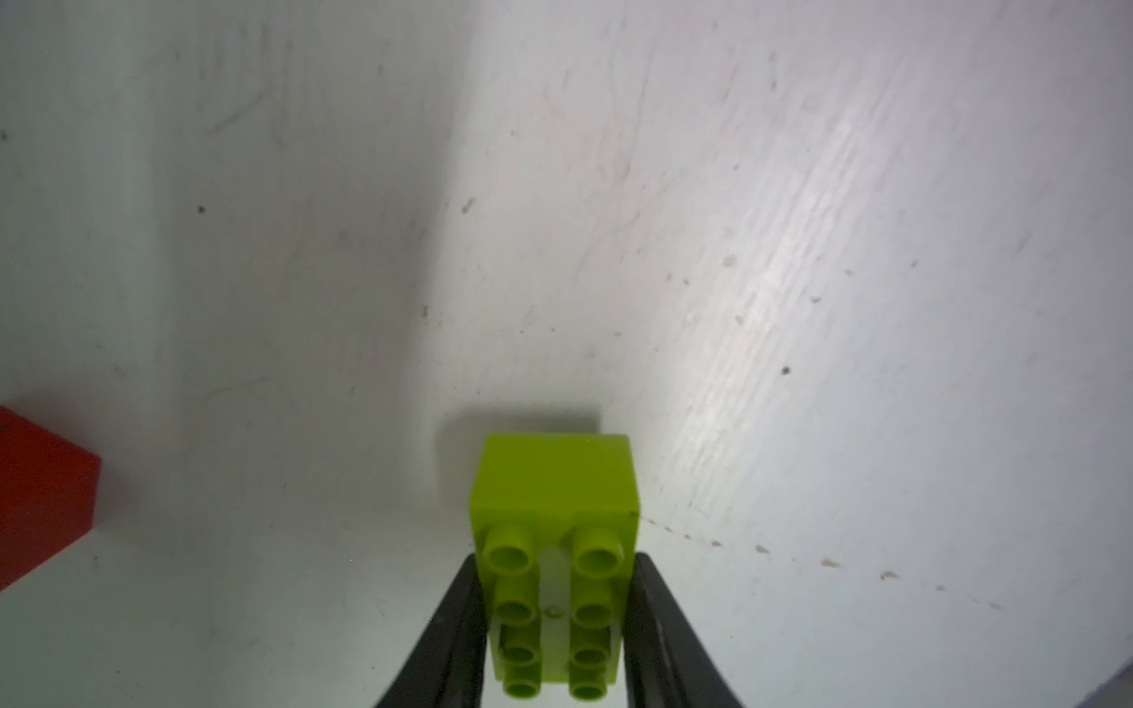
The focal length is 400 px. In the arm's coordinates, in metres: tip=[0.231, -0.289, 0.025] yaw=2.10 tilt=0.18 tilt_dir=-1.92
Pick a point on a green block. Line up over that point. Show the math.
Green block: pixel (552, 510)
Going straight down, the gripper lands at: (561, 573)
Error right in the picture ~ 0.001 m
Error up in the picture ~ 0.029 m
Picture right, in the arm's axes = (cos(yaw), sin(yaw)) = (cos(2.10), sin(2.10)) = (-0.505, 0.863)
Picture up, in the arm's axes = (-sin(yaw), cos(yaw)) = (-0.863, -0.505)
Move = error right * picture right + error up * picture up = 0.001 * (-0.505, 0.863) + 0.029 * (-0.863, -0.505) = (-0.026, -0.014) m
Goal = tip + move = (0.231, -0.289) + (-0.026, -0.014) = (0.205, -0.303) m
Distance to move = sqrt((-0.026)**2 + (-0.014)**2) = 0.030 m
Lined up before the move (within 0.02 m)? 0.030 >= 0.02, so no
